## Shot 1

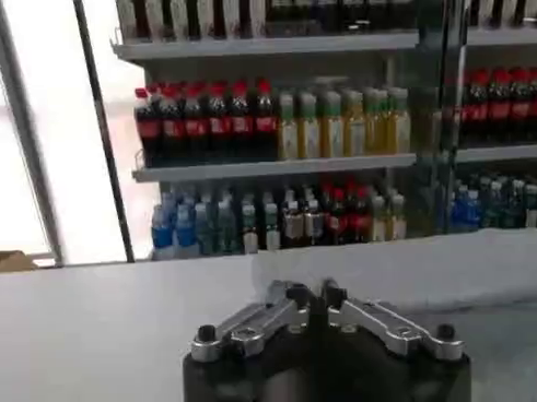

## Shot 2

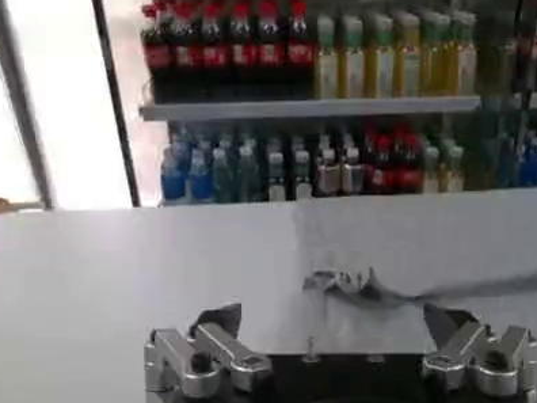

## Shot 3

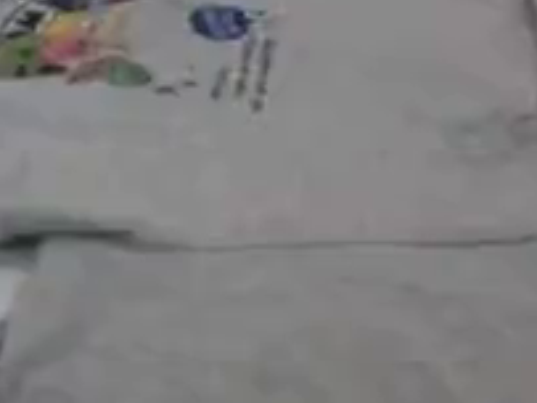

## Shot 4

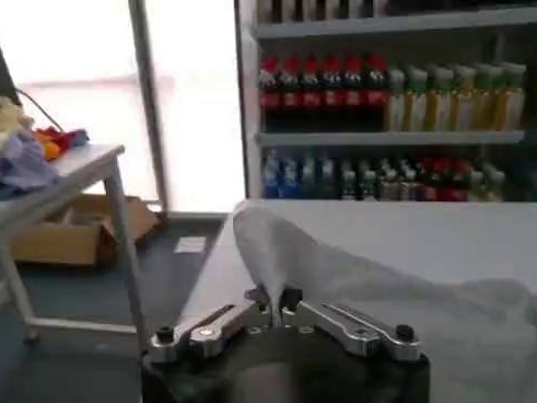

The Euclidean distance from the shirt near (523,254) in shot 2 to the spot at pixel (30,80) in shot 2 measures 1.907 m.
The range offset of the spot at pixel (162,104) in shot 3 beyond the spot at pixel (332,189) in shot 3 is 0.065 m.
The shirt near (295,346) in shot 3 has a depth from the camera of 0.274 m.
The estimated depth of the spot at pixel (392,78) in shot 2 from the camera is 1.144 m.
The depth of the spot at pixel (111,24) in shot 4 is 1.833 m.
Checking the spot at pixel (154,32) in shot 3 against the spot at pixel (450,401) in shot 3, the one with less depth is the spot at pixel (450,401) in shot 3.
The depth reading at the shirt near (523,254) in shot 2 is 0.343 m.
